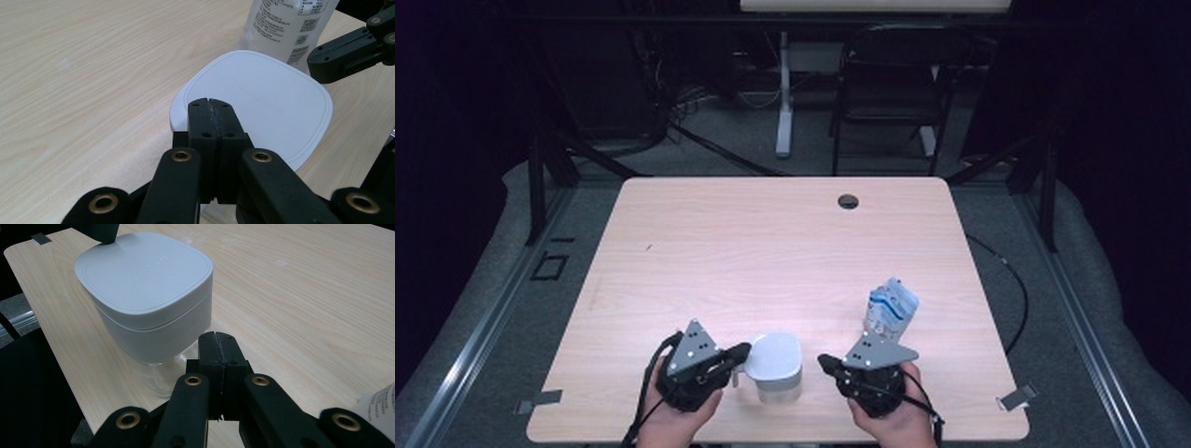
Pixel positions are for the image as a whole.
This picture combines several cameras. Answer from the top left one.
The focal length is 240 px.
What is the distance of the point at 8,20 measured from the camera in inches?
14.06

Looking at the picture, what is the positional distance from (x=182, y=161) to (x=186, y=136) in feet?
0.070

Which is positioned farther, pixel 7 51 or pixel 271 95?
pixel 7 51

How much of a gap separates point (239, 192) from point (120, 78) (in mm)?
254

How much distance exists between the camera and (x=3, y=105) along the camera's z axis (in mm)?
260

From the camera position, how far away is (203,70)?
0.450 feet

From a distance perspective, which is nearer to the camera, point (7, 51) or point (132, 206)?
point (132, 206)

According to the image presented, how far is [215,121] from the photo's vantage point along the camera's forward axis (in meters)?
0.096

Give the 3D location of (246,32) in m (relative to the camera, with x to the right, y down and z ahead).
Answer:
(0.062, -0.100, 0.310)

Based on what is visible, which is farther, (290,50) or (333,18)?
(333,18)

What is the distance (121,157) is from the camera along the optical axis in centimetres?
23.1

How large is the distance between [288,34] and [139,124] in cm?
18.8

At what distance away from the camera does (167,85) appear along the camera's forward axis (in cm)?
29.7

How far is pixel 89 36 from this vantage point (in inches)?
13.71

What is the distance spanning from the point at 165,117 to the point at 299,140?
181mm

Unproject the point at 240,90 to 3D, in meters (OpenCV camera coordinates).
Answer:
(0.022, -0.011, 0.127)

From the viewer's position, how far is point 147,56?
1.077ft

